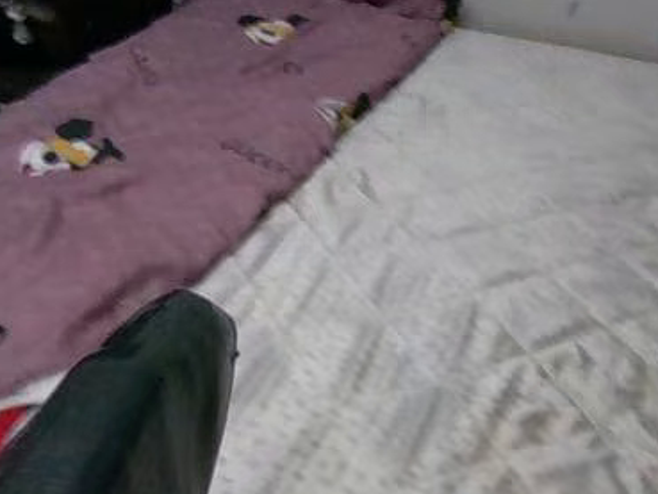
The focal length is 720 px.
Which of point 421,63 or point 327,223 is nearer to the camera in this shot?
point 327,223

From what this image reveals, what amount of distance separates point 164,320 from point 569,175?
0.909 meters

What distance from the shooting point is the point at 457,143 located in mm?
993

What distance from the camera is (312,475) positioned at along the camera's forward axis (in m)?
0.540

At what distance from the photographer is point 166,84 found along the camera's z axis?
1.065 metres

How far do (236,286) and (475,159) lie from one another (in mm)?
395

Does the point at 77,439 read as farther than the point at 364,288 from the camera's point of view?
No

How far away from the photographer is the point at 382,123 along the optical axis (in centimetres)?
103.2

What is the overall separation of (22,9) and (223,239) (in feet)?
2.582

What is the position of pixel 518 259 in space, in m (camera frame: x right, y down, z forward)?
(0.205, 0.014, 0.771)

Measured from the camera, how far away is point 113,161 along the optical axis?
89.1 cm

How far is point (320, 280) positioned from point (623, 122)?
1.964 ft

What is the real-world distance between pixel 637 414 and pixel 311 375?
0.282 m

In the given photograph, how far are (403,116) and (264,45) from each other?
276 mm

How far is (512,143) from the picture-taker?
998 mm

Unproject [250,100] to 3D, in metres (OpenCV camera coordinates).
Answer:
(-0.104, -0.196, 1.016)

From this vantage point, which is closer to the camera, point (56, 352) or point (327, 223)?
point (56, 352)

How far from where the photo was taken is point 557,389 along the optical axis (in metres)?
0.613

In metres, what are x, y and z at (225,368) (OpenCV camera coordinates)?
(-0.014, 0.016, 0.099)

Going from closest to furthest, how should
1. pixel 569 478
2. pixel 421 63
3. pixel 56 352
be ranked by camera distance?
1. pixel 569 478
2. pixel 56 352
3. pixel 421 63

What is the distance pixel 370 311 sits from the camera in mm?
698

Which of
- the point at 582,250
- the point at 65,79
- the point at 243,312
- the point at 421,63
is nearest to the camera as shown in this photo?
the point at 243,312

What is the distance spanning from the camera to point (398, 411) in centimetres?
59.3
